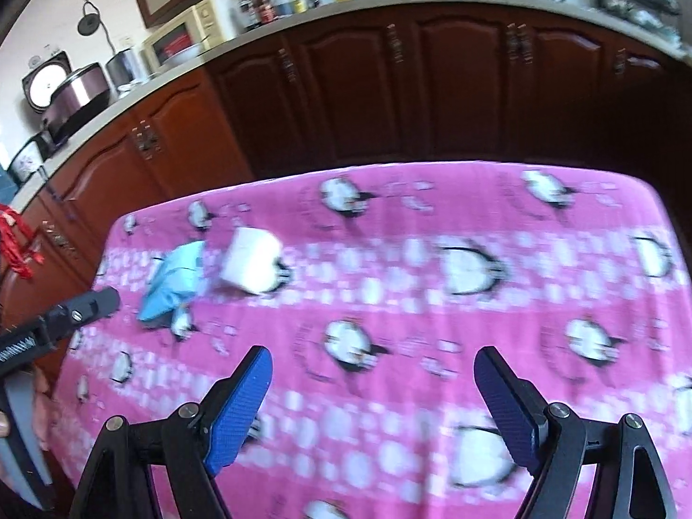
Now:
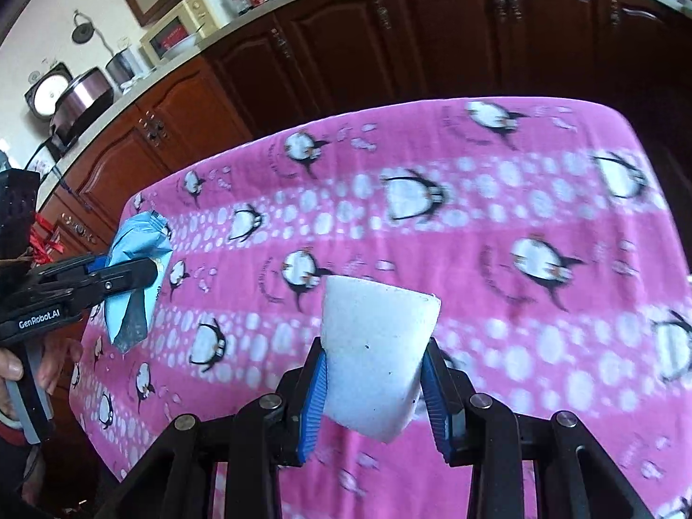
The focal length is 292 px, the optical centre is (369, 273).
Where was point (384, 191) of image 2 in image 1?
[440, 261]
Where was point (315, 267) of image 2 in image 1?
[369, 344]
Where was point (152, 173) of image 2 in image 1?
[141, 189]
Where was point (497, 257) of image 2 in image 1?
[555, 338]
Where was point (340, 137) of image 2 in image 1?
[388, 192]
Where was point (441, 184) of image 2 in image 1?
[501, 259]
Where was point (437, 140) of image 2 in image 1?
[496, 210]
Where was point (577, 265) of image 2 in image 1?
[621, 344]
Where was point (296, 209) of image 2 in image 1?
[334, 268]
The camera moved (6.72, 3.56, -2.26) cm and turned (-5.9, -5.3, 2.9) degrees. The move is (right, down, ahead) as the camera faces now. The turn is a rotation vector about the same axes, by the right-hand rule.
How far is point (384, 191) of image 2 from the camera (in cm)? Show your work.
Match in image 1: (440, 261)
Lens distortion: small
Corrected for the turn = (440, 261) rotated by (5.9, 5.3, -2.9) degrees = (469, 225)
Parallax in x = 469 - 384 = 85 px
Pixels from centre = 469 - 369 = 100 px
Depth = (focal length * move right - pixels from centre * move ahead) / parallax = (292 * 6.72 - 100 * (-2.26)) / 85 = (1962.24 - (-226)) / 85 = 2188.24 / 85 = 25.7 cm
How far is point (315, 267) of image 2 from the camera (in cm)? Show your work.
Match in image 1: (369, 344)
Lens distortion: small
Corrected for the turn = (369, 344) rotated by (5.9, 5.3, -2.9) degrees = (399, 312)
Parallax in x = 399 - 315 = 84 px
Pixels from centre = 399 - 369 = 30 px
Depth = (focal length * move right - pixels from centre * move ahead) / parallax = (292 * 6.72 - 30 * (-2.26)) / 84 = (1962.24 - (-67.8)) / 84 = 2030.04 / 84 = 24.2 cm
